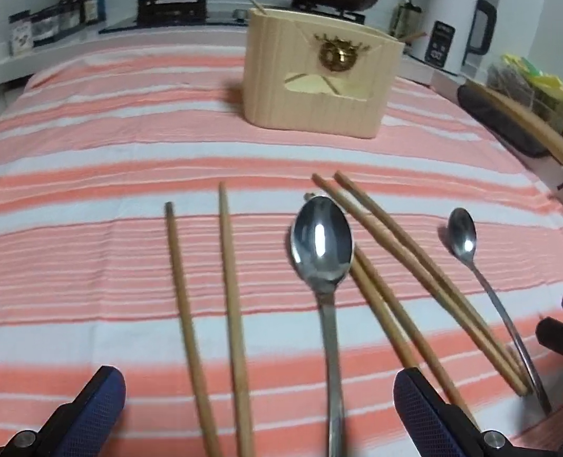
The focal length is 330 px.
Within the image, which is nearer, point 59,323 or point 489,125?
point 59,323

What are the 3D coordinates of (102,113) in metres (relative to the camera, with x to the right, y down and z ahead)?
(-0.212, -0.148, 0.337)

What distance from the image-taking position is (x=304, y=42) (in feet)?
0.928

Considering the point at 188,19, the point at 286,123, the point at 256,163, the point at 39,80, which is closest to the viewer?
the point at 256,163

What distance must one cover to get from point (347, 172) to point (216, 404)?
23.2 centimetres

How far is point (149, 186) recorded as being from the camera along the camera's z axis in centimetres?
23.9

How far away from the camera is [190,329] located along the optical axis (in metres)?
0.156

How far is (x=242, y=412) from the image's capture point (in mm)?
128

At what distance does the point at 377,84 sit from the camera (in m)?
0.322

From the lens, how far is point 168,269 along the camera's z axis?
184mm

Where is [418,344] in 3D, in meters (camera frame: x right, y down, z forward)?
(0.081, 0.065, 0.169)

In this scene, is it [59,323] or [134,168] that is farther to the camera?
[134,168]

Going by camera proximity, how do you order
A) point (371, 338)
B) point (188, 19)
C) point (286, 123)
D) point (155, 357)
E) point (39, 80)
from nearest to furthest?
1. point (155, 357)
2. point (371, 338)
3. point (286, 123)
4. point (39, 80)
5. point (188, 19)

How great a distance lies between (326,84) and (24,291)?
323mm

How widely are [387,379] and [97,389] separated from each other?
138mm

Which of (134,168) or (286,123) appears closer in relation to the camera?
(134,168)

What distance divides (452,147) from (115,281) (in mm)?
441

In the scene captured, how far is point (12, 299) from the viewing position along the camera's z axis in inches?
5.74

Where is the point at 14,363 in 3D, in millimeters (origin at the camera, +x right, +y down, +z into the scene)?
(-142, 66, 118)

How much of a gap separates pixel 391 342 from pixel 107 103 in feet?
1.368

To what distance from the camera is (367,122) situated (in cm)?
35.4

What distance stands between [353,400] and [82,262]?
17.8 cm

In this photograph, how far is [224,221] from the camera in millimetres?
220
